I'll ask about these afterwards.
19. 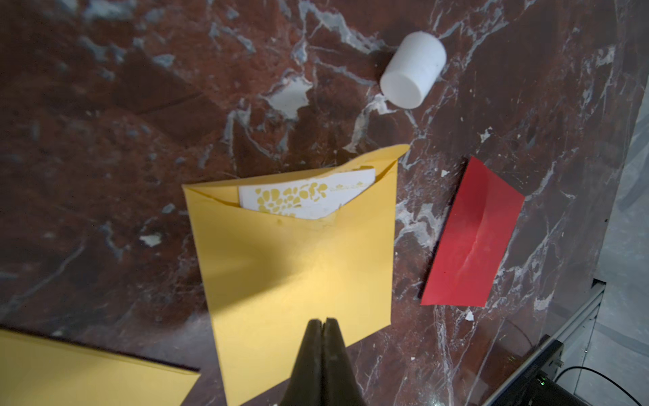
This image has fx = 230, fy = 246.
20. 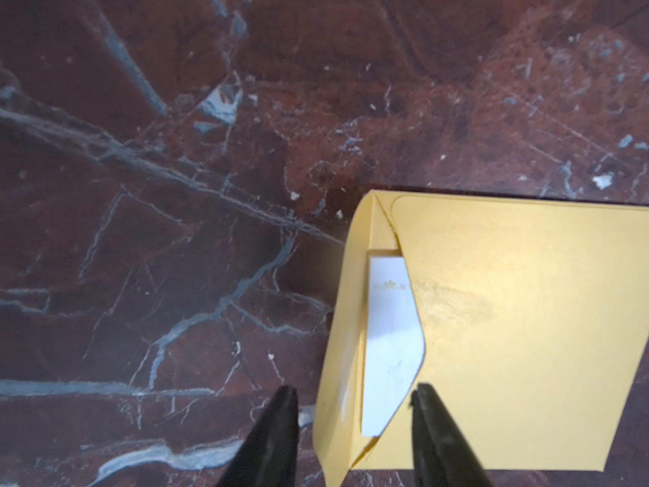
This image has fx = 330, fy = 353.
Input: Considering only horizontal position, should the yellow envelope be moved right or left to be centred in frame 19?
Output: right
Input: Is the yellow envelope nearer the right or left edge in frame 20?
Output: right
